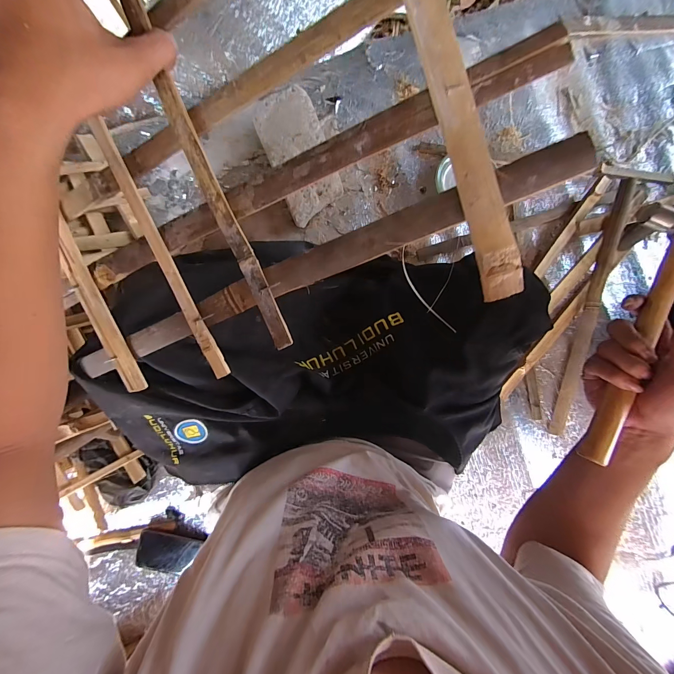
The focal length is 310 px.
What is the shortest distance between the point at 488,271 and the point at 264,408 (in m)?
0.327

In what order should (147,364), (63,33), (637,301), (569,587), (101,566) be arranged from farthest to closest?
(101,566)
(147,364)
(637,301)
(569,587)
(63,33)

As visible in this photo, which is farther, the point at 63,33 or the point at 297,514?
the point at 297,514

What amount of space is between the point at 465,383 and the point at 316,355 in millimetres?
238

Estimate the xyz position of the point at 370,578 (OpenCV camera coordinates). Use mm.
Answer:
(25, 175, 221)

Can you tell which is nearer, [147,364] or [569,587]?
[569,587]

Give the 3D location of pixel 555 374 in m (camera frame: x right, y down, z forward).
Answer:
(0.448, 0.076, 0.626)

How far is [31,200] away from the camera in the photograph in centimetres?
19.5

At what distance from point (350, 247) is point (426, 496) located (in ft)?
1.245

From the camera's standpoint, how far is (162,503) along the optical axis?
2.036ft

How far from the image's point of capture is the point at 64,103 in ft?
0.634

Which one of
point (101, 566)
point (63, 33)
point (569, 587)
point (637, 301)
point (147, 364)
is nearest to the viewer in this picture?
point (63, 33)

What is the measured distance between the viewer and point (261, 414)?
0.423 meters

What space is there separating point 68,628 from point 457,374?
17.51 inches

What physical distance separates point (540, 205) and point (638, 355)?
483mm

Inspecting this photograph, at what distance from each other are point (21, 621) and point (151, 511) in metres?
0.543

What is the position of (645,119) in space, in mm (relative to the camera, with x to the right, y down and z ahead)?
(642, -454, 636)

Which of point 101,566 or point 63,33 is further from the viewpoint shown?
point 101,566

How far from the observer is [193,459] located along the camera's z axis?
0.460 metres

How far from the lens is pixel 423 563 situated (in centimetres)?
23.6

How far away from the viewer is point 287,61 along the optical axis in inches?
8.89

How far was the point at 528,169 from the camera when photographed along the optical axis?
0.213m

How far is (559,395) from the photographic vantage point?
24.50 inches
